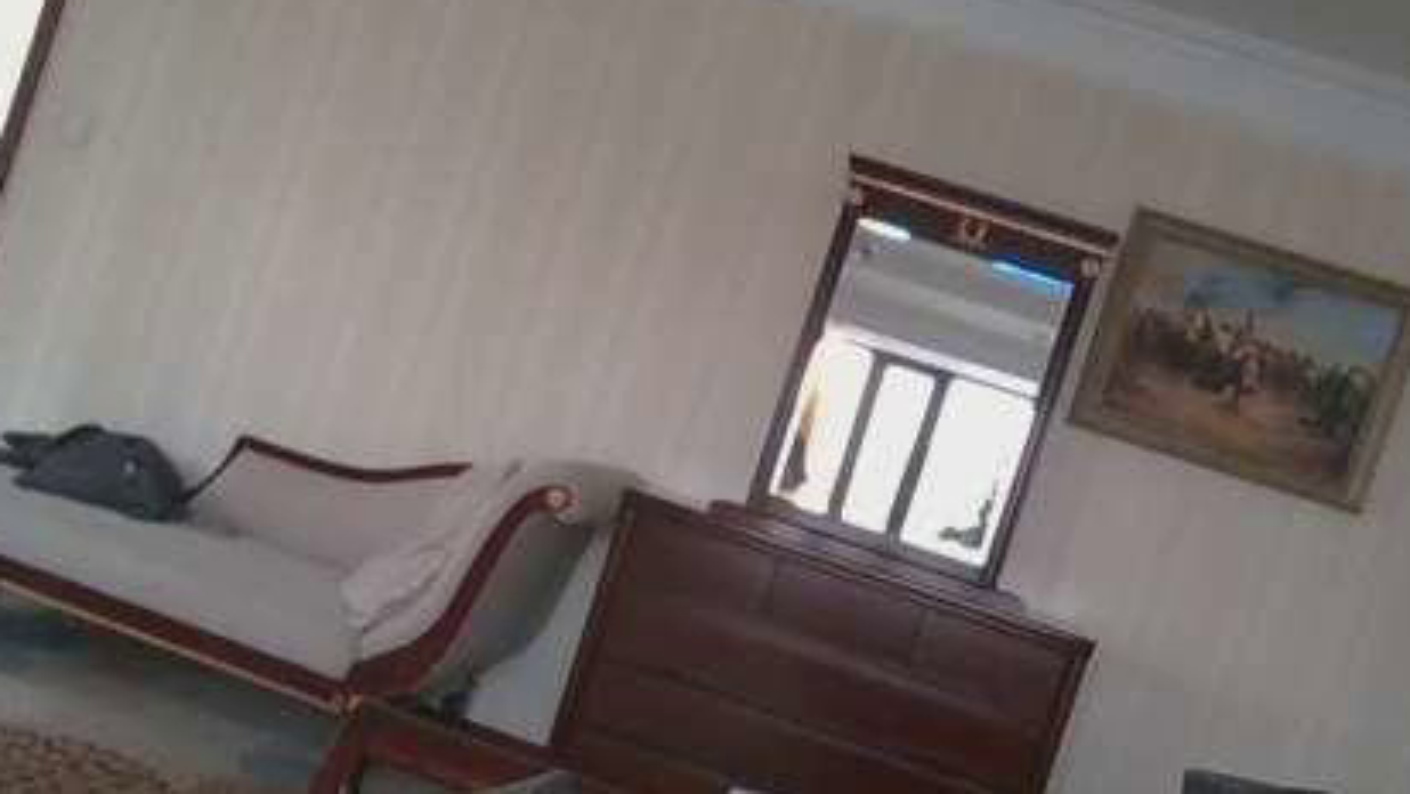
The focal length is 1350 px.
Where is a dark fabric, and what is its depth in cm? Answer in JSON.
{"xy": [90, 463], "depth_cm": 332.0}
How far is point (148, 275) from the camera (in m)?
3.611
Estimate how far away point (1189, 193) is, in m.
3.421
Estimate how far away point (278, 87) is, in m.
3.593
